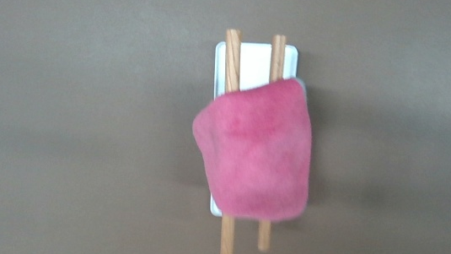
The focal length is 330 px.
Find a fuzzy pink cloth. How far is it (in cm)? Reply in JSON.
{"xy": [253, 137], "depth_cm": 32.1}
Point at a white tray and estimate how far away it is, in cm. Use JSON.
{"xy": [253, 76], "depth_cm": 42.8}
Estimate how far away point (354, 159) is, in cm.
45.9
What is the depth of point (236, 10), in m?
0.41
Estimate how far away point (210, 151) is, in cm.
35.1
